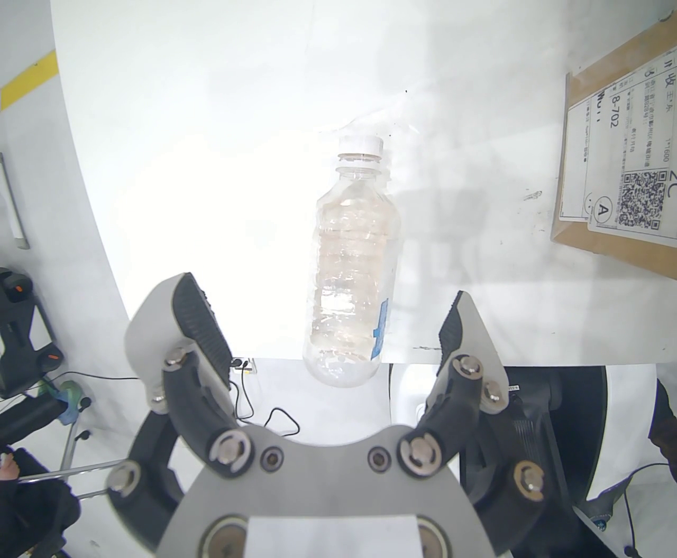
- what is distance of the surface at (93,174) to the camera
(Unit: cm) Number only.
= 26.0
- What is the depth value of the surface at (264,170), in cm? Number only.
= 22.0
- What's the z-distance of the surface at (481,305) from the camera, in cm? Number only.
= 21.3
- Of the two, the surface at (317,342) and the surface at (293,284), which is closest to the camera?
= surface at (317,342)
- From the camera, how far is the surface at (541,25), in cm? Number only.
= 14.8
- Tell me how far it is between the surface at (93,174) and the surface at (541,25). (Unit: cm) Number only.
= 42.1
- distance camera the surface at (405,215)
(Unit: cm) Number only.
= 20.6
